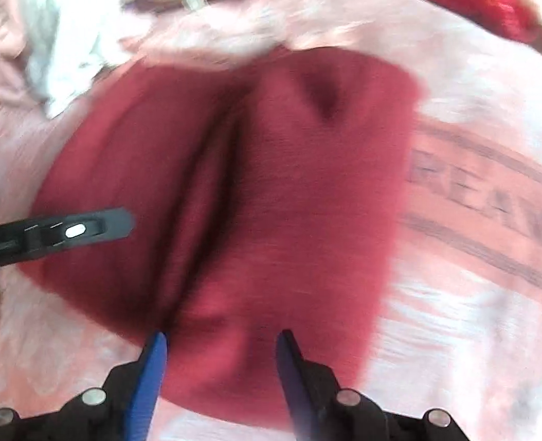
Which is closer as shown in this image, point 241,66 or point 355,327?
point 355,327

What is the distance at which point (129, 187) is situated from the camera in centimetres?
27.9

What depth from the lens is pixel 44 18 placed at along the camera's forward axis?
30.4 cm

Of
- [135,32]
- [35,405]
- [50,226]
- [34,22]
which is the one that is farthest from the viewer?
[135,32]

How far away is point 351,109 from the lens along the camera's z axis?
0.763 ft

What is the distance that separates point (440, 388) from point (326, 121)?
215 millimetres

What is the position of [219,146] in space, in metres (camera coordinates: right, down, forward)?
(-0.042, -0.063, 0.261)

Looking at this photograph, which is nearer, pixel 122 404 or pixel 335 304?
pixel 122 404

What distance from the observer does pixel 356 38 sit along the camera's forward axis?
35.3 cm

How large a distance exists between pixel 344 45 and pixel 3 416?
43.8 cm

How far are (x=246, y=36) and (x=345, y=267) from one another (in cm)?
34.3

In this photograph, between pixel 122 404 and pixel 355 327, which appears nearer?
pixel 122 404

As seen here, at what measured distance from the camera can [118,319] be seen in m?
0.230

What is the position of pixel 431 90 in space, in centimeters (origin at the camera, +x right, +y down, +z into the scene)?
(18.1, -14.7, 29.9)

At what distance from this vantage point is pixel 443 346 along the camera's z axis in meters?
0.197

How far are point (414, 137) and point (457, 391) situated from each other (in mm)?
221

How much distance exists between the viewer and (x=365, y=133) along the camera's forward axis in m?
0.227

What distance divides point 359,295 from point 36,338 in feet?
1.008

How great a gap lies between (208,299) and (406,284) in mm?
146

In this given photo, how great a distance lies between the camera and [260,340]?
0.183 meters

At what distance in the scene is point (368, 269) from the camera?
19.4cm

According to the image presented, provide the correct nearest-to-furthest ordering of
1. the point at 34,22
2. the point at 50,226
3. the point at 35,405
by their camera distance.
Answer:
the point at 50,226, the point at 35,405, the point at 34,22

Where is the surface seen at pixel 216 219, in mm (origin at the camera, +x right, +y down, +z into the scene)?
(-41, -1, 236)
